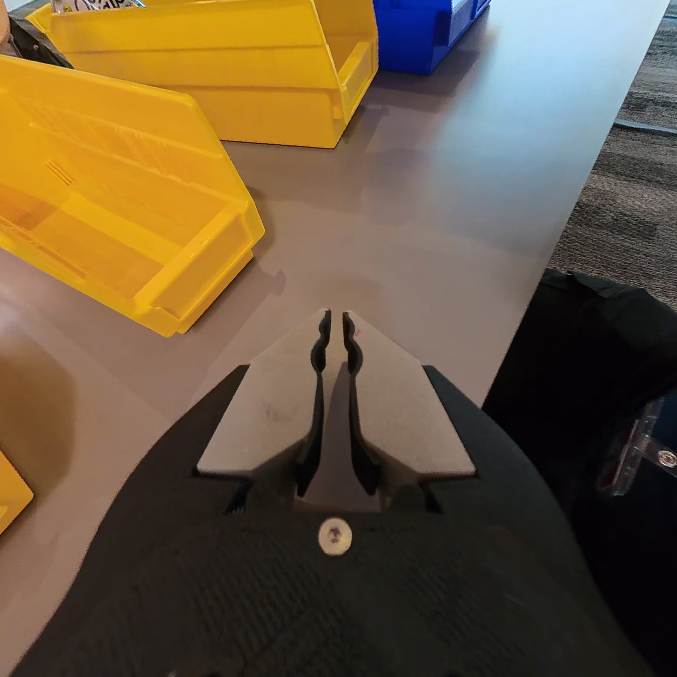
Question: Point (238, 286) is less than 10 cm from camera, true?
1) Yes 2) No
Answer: 2) No

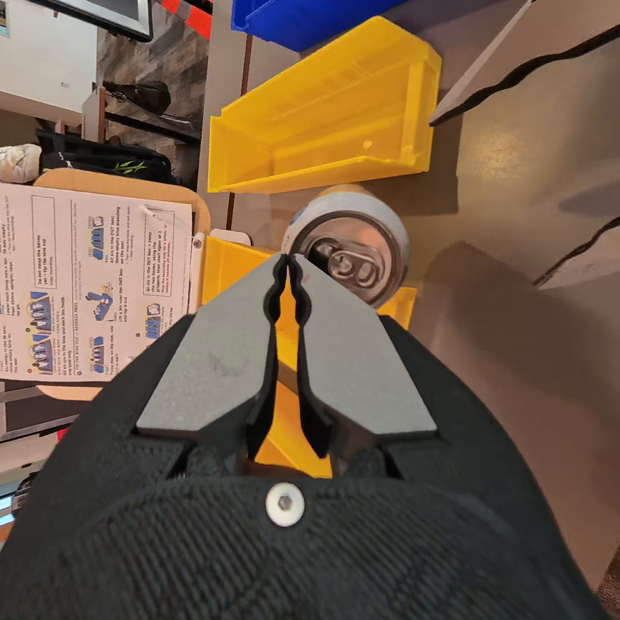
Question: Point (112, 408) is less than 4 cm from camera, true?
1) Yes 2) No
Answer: 2) No

